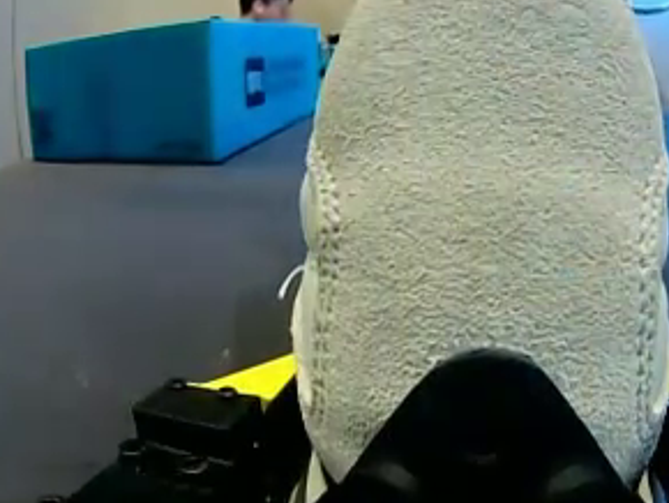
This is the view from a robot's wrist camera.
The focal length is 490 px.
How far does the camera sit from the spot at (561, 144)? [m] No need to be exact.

0.07 m

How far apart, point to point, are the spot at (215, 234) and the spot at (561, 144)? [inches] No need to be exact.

10 in

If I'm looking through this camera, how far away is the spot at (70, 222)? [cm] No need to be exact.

34 cm

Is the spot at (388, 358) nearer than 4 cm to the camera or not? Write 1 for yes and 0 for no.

0

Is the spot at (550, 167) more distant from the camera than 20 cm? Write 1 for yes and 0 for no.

0

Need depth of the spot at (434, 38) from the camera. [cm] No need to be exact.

8 cm

